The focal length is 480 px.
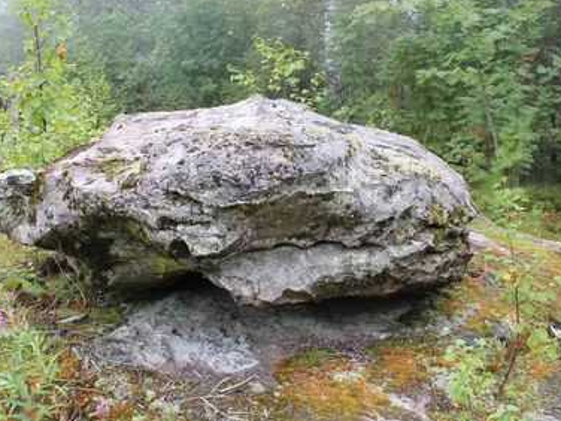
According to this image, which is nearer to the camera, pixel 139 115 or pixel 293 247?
pixel 293 247

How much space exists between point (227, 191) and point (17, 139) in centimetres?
271

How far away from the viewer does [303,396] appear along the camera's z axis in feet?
7.42

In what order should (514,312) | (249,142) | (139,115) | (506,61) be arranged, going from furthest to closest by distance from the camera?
(506,61) > (139,115) > (514,312) > (249,142)

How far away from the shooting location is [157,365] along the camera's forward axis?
2354 millimetres

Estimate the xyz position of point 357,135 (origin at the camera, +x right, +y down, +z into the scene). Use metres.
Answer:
(0.50, -0.50, 3.26)

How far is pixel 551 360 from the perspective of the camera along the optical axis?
106 inches

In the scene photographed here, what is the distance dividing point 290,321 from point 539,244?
112 inches

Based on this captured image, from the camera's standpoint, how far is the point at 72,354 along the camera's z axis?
235 cm

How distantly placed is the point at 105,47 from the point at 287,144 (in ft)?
39.2

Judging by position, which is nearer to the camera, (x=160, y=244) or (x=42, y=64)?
(x=160, y=244)

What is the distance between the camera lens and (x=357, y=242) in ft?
8.31

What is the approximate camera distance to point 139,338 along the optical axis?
250 centimetres

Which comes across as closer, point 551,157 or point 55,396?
point 55,396

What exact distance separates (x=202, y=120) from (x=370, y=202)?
1.26 m

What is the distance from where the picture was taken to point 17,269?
310 cm

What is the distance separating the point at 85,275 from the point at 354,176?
5.50 feet

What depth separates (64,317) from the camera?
8.69 feet

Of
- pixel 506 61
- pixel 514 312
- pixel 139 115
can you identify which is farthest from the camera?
pixel 506 61

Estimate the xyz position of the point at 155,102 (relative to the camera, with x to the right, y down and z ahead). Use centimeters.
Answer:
(-319, -277, 1185)

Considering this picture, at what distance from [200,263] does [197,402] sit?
0.63 m

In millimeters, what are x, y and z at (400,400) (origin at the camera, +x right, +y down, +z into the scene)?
(526, 850, 2274)

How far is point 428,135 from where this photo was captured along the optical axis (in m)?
7.85
